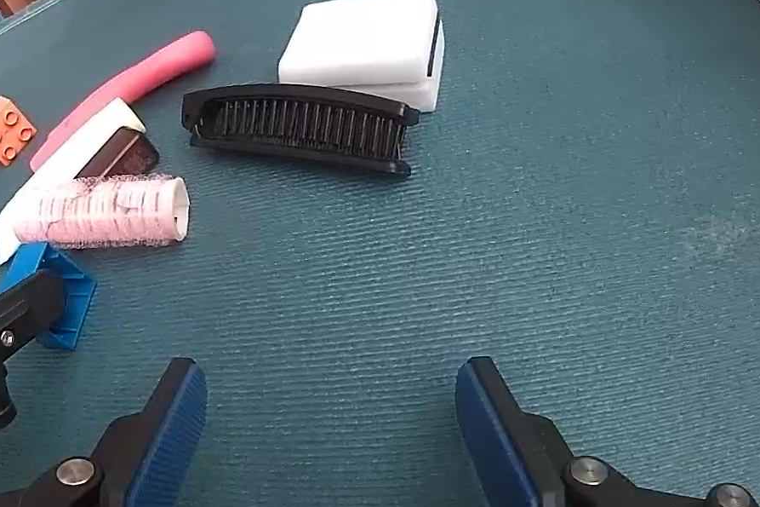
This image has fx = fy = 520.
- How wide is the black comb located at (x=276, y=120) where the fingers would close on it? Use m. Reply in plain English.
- The black comb located at (x=276, y=120) is roughly 0.026 meters across.
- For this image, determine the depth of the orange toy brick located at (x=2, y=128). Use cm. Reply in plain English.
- The camera is separated from the orange toy brick located at (x=2, y=128) by 27.4 centimeters.
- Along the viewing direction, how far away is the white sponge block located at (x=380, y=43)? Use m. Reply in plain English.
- Relative to the camera, the white sponge block located at (x=380, y=43) sits at a depth of 0.180 meters.
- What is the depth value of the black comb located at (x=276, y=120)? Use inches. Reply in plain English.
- From the viewpoint of this photo, the black comb located at (x=276, y=120) is 7.5 inches away.
